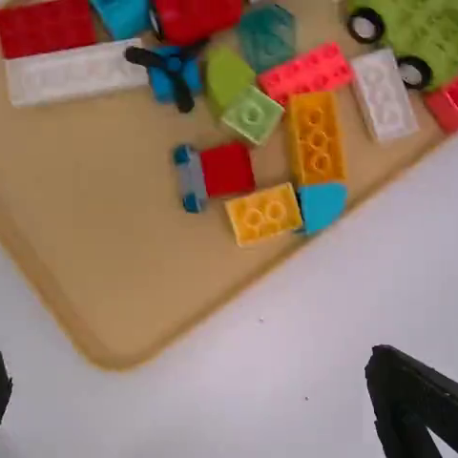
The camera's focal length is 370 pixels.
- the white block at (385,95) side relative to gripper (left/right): right
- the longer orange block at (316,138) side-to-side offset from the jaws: right by 0.09m
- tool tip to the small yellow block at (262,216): 0.18m
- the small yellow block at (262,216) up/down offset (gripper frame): down by 0.03m
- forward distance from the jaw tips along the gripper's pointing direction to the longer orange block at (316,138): 0.20m
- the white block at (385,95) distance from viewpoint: 0.27m
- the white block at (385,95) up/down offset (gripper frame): up by 0.04m
